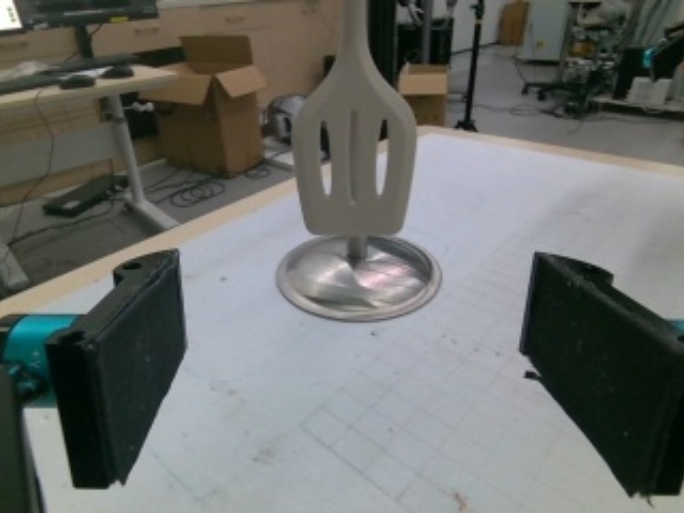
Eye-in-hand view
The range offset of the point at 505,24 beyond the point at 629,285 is 433cm.
